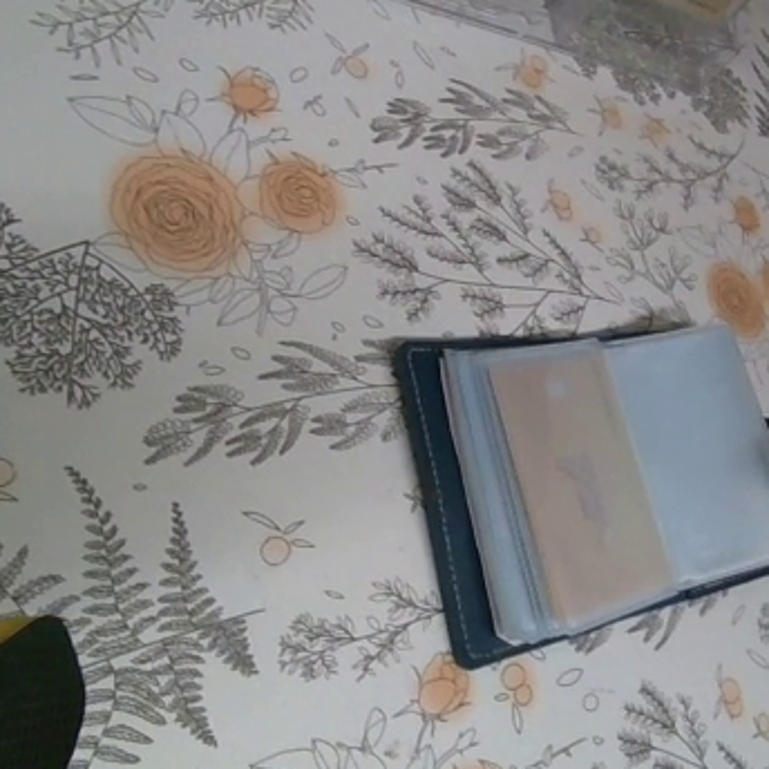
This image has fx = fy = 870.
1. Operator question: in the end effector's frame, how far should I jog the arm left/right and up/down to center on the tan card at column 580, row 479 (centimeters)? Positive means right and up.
(3.1, -10.3)
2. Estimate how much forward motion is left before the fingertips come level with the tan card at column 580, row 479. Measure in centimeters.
17.7
